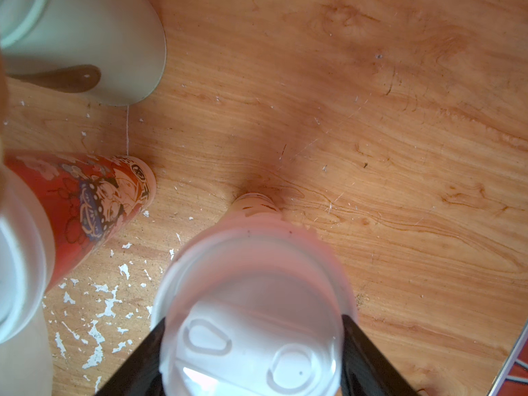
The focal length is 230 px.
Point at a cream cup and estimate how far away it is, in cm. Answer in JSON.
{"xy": [247, 327], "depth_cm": 8.4}
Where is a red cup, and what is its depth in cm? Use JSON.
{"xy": [96, 197], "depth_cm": 14.7}
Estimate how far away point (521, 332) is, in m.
0.313
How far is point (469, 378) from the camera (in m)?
0.325
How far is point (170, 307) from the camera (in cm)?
8.8
